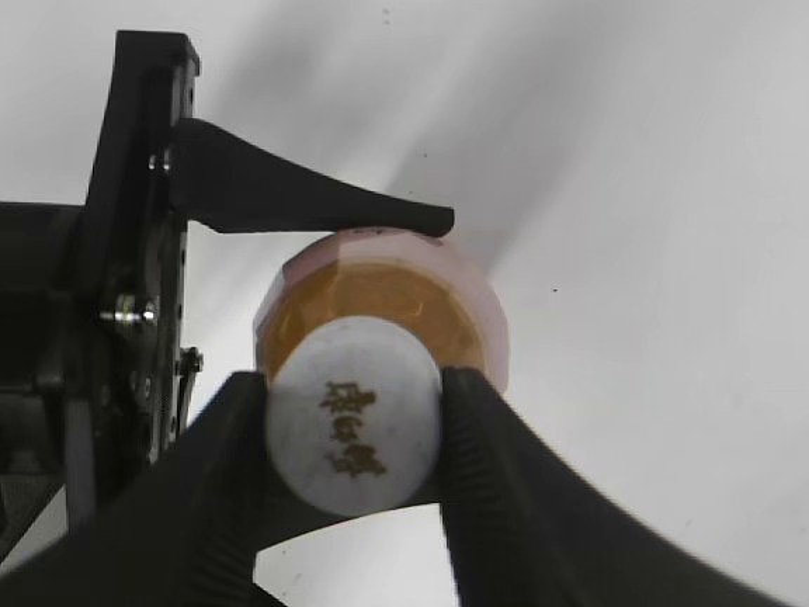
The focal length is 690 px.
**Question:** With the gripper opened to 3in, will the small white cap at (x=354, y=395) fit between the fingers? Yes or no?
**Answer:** Yes

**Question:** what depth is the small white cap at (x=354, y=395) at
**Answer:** 10.9cm

